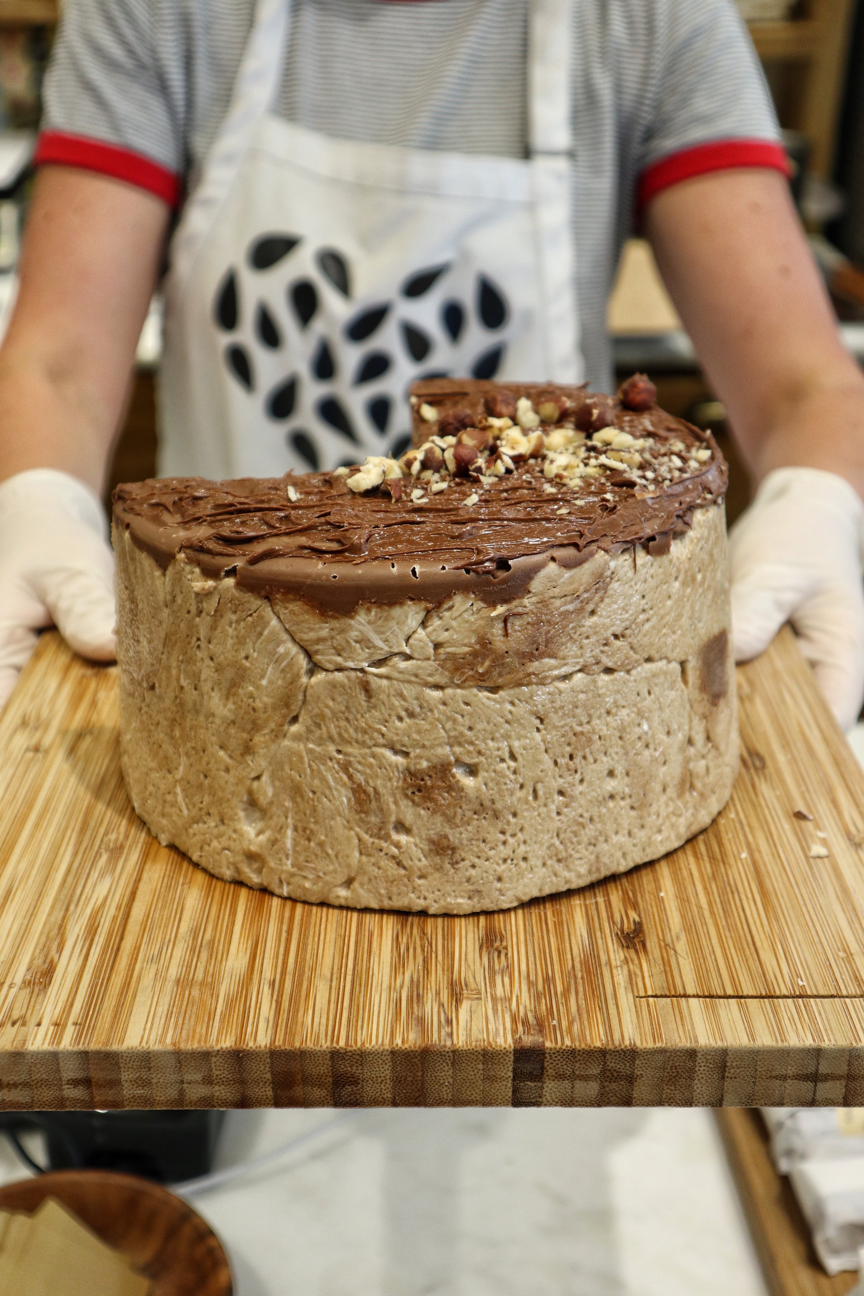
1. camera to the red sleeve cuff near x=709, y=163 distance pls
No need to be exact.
6 ft
